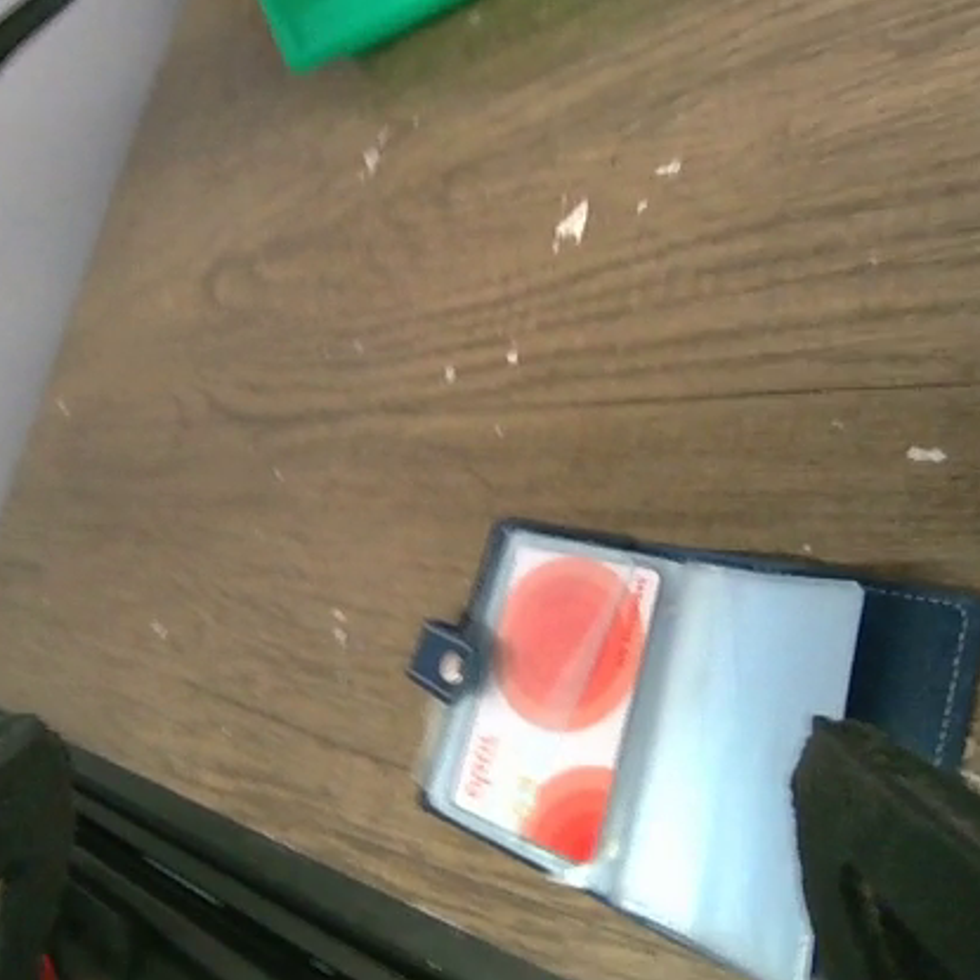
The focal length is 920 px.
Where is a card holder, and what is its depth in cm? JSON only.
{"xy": [808, 638], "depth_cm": 23.0}
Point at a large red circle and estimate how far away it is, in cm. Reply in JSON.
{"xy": [572, 603], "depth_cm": 28.8}
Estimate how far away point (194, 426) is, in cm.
52.2
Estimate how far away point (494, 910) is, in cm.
28.4
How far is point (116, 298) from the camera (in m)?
0.673
